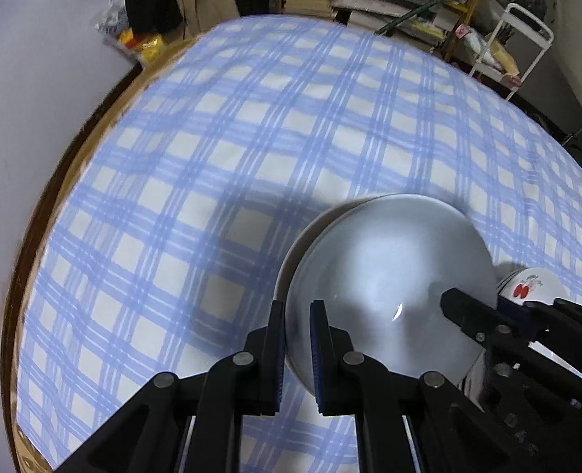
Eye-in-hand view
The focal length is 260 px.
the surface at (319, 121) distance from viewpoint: 0.235m.
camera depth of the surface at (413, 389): 0.062m.
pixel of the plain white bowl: (387, 288)
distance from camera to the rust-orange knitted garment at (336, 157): Not in view.
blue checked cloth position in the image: (261, 145)
